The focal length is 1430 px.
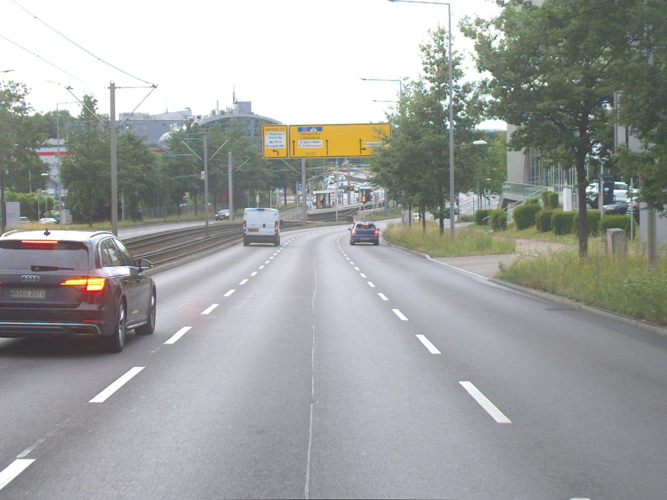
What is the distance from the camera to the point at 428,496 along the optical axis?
8.15m

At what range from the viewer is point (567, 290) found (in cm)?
2893

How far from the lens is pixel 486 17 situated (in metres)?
33.6

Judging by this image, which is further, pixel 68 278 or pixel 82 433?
pixel 68 278

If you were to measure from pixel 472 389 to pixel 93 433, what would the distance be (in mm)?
4194

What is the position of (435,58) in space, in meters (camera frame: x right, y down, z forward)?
(5.04, -9.38, 70.53)

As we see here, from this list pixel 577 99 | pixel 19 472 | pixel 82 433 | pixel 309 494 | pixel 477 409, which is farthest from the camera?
pixel 577 99

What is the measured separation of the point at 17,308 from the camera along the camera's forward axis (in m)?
15.0

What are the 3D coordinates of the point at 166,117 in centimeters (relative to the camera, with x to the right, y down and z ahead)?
(-704, -556, 6041)

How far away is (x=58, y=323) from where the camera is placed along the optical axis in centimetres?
1497

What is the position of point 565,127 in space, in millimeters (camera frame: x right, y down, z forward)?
(5274, -2762, 32529)

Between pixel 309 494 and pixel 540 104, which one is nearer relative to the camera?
pixel 309 494

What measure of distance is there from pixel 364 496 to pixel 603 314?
54.7 ft

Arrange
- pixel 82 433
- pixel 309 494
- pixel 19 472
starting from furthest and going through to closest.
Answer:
pixel 82 433
pixel 19 472
pixel 309 494

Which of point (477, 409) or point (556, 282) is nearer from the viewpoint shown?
point (477, 409)

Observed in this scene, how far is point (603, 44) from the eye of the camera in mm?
21313

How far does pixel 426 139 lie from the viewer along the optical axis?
6953 cm

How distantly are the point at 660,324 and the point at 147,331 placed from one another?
7368 millimetres

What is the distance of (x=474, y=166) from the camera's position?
7099cm

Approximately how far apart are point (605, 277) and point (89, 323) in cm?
1543

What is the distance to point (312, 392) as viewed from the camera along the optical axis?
13.1 m

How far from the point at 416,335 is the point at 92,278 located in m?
5.92

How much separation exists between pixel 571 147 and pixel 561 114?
311cm
